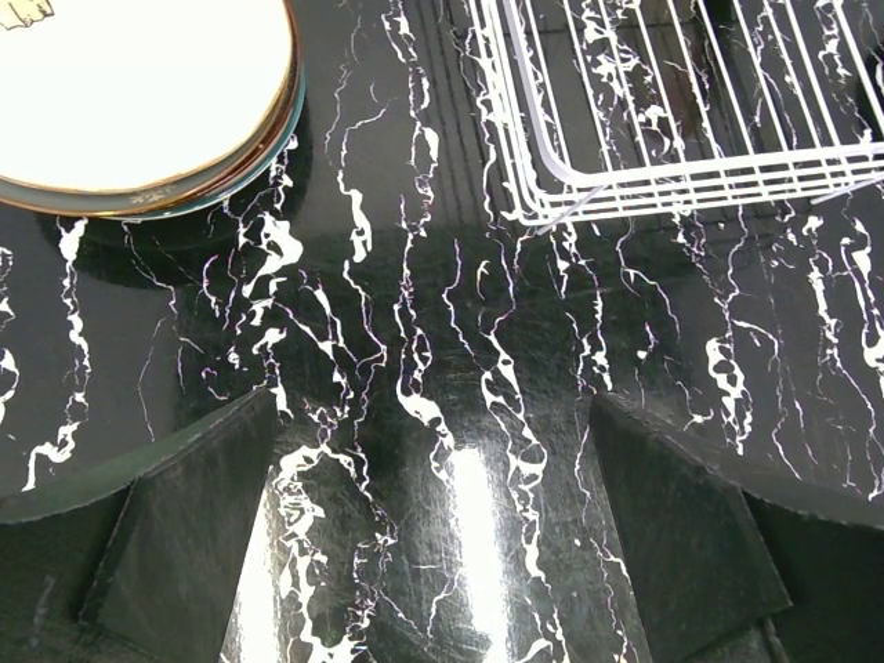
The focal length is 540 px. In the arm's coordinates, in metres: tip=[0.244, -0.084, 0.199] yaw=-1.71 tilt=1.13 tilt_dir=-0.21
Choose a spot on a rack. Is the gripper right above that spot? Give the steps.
Rack: at (627, 107)
Going straight down, the gripper lands at: (392, 446)
Gap right in the picture ≈ 0.174 m
Gap up in the picture ≈ 0.263 m
Picture right, in the arm's axes = (cos(yaw), sin(yaw)) = (cos(-1.71), sin(-1.71)) = (-0.139, -0.990)
Picture up, in the arm's axes = (-sin(yaw), cos(yaw)) = (0.990, -0.139)
Move = gap right × picture right + gap up × picture up = 0.174 × (-0.139, -0.990) + 0.263 × (0.990, -0.139) = (0.236, -0.209) m
New position = tip + move = (0.244, -0.084) + (0.236, -0.209) = (0.480, -0.293) m
Length of the move = √(0.236² + (-0.209)²) = 0.315 m
Lined up (within 0.02 m)? 0.315 ≥ 0.02, so no
